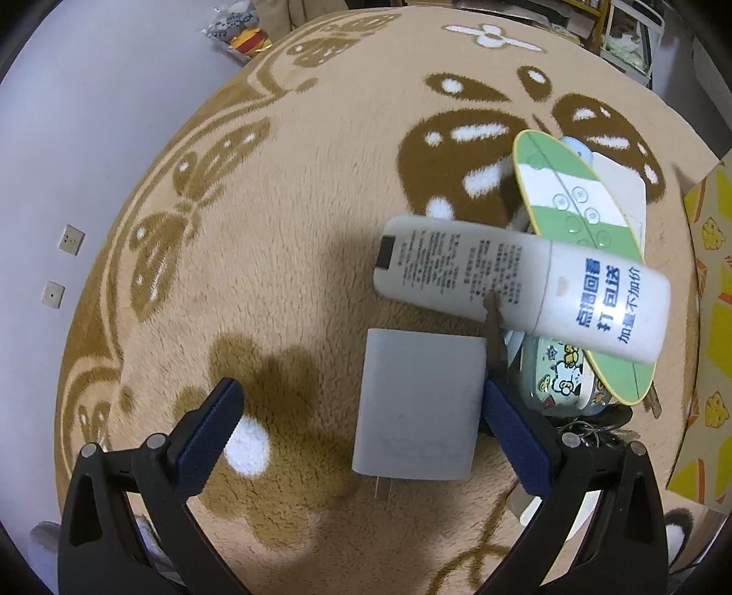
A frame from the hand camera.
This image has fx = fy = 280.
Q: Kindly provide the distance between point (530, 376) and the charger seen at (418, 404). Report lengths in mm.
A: 51
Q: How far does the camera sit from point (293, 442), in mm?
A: 129
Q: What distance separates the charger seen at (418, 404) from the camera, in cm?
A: 10.3
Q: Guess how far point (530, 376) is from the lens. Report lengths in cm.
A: 10.3
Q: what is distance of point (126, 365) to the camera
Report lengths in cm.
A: 16.7
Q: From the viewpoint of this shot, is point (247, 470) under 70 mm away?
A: No
